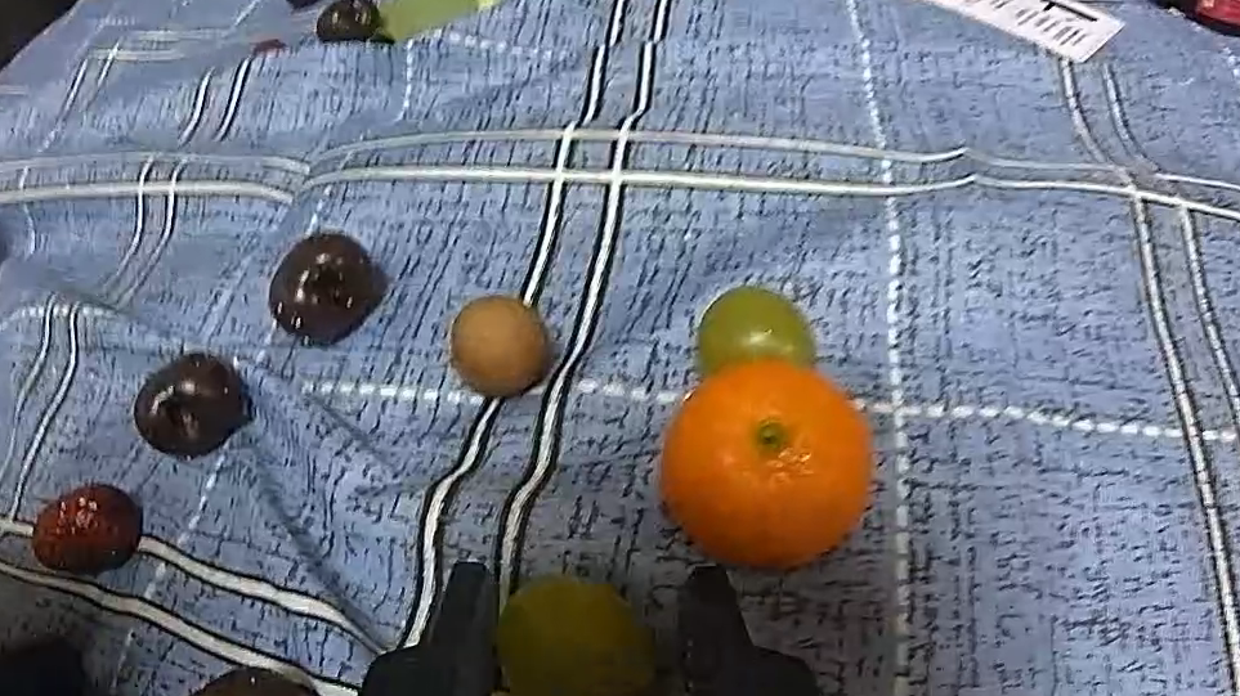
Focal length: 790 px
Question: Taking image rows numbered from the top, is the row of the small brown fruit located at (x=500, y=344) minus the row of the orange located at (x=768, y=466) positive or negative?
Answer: negative

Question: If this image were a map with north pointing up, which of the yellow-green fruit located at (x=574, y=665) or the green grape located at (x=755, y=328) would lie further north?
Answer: the green grape

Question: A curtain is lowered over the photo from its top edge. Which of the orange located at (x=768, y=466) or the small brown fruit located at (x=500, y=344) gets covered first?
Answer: the small brown fruit

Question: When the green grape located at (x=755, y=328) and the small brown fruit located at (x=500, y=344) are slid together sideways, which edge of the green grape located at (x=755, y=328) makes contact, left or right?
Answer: left

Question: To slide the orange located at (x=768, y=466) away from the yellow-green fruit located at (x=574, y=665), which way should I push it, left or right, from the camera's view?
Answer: right

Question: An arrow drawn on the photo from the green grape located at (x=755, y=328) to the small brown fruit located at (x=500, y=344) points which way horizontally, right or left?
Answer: left

